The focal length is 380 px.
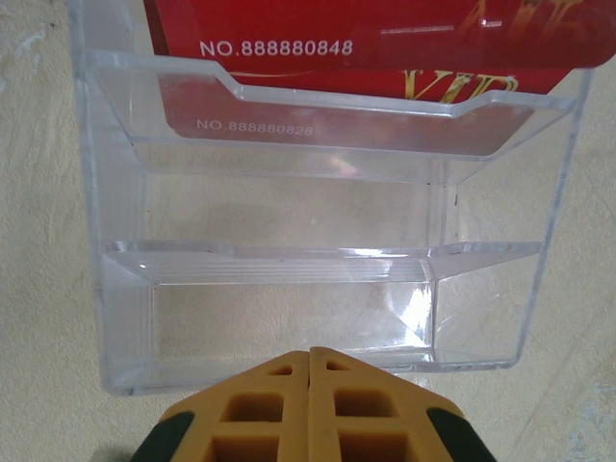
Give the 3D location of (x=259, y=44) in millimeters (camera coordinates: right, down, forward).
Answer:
(-8, -33, 68)

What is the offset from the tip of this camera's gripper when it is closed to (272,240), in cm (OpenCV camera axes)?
(-1.2, -3.0, 3.6)

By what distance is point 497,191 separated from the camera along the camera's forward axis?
0.145 meters

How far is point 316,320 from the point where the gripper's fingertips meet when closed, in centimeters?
4.1

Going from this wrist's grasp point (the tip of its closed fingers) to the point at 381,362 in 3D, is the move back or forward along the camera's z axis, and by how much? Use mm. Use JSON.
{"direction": "forward", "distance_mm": 44}

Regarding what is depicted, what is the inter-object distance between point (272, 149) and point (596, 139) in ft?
0.438

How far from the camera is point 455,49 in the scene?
0.237 ft

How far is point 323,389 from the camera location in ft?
0.233

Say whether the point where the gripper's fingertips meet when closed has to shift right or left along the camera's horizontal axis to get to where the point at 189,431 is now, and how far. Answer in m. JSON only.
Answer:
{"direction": "left", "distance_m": 0.019}

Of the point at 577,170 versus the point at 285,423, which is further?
the point at 577,170

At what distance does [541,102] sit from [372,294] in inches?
3.21

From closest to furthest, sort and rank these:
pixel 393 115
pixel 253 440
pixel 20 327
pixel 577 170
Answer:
1. pixel 253 440
2. pixel 393 115
3. pixel 20 327
4. pixel 577 170

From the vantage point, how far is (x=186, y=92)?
2.93 inches

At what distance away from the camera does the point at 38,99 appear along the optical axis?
111 mm

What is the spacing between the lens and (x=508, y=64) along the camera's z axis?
0.076 metres

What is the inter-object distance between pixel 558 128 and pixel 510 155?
2.4cm

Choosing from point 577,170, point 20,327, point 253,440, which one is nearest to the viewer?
point 253,440

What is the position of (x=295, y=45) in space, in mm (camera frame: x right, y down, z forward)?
(-1, -33, 68)

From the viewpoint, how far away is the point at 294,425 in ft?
0.197

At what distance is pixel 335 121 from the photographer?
86 mm

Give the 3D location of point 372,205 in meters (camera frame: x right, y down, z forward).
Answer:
(0.024, -0.008, 0.135)

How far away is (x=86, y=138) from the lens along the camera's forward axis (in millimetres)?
65

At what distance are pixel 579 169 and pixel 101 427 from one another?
0.204 m

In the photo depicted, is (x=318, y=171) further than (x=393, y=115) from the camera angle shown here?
Yes

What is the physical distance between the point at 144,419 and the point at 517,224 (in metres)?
0.156

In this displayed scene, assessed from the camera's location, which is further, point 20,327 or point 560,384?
point 560,384
